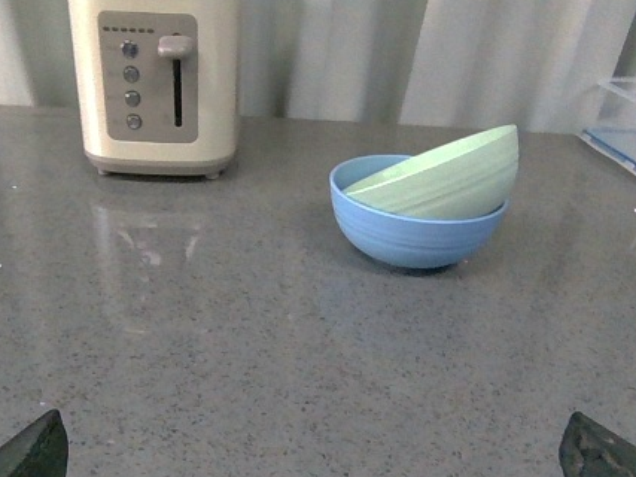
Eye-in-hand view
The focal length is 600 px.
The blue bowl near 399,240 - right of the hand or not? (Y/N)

Y

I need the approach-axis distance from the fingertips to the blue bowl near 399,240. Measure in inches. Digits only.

12.1

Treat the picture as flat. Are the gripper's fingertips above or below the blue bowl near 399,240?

below

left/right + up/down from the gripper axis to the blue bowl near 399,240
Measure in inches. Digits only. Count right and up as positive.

(3.7, -3.9)

